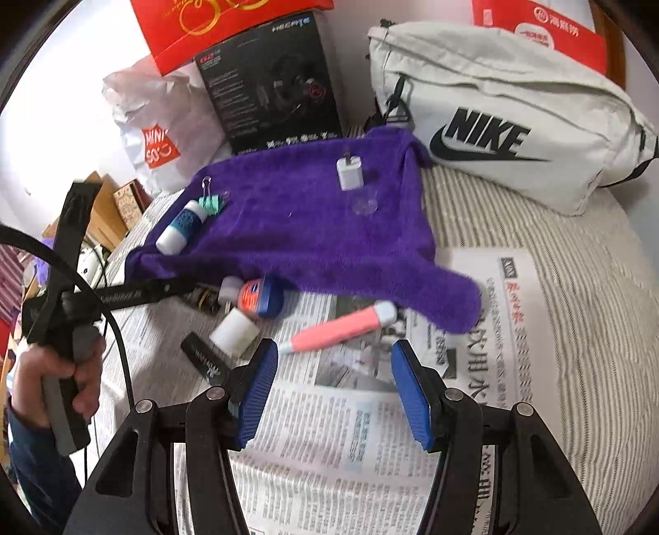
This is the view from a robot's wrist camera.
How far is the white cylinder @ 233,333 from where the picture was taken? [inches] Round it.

7 inches

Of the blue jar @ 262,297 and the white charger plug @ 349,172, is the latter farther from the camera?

Yes

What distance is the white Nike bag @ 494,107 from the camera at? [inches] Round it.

7 inches

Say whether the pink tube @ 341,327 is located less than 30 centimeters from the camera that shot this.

Yes

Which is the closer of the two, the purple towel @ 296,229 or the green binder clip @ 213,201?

The purple towel

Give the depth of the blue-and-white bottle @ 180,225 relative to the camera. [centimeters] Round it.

27 centimeters

